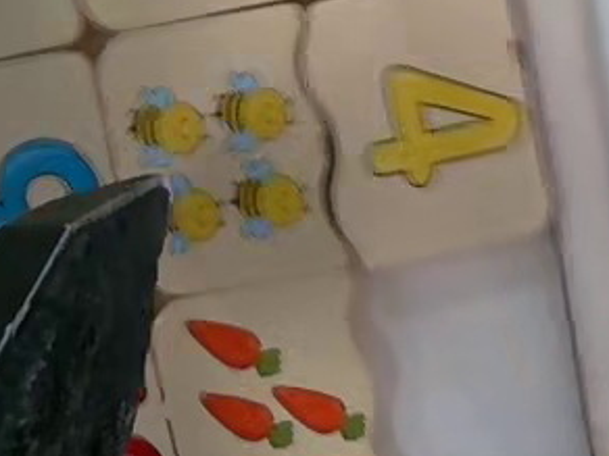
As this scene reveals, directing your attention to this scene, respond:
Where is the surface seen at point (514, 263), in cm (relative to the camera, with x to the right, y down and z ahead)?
(2.9, 0.5, 11.0)

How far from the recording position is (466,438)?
0.382 feet

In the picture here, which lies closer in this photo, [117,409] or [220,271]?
[117,409]

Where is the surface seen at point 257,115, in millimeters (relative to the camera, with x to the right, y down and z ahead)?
(-6, -15, 106)

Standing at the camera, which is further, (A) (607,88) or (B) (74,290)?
(A) (607,88)

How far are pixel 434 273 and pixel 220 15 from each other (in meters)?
0.045

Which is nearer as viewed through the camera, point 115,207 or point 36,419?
point 36,419

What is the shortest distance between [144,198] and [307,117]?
0.077 feet

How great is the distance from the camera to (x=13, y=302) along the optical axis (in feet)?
0.226

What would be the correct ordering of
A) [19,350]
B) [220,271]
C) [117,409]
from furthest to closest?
1. [220,271]
2. [117,409]
3. [19,350]

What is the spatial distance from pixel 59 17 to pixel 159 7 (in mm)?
13

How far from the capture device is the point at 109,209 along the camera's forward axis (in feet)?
0.293

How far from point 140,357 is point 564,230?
0.188ft

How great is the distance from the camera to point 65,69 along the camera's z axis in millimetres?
107

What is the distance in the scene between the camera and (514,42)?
0.102 meters

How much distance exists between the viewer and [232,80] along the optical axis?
0.105 meters

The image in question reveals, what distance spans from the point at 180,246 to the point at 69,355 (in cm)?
3.7

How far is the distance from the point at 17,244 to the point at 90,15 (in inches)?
1.63

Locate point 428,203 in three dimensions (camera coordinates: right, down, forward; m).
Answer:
(0.017, -0.003, 0.108)

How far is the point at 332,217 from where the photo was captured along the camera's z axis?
10.9 cm

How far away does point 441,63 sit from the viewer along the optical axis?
0.339 feet

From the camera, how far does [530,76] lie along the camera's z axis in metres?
0.103

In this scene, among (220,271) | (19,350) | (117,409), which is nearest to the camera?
(19,350)
